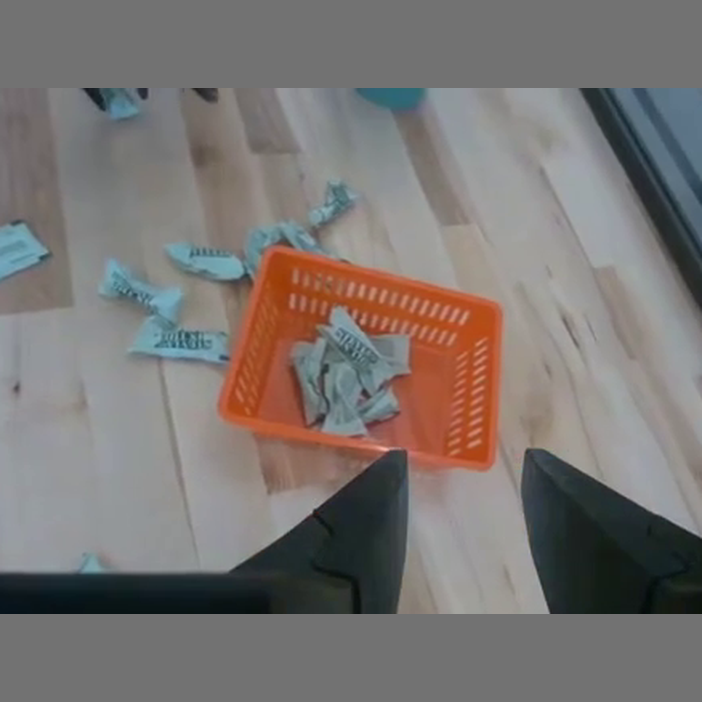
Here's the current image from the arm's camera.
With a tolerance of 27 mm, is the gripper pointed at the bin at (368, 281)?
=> No.
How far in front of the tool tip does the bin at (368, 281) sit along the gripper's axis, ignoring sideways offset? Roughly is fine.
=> ~233 mm.
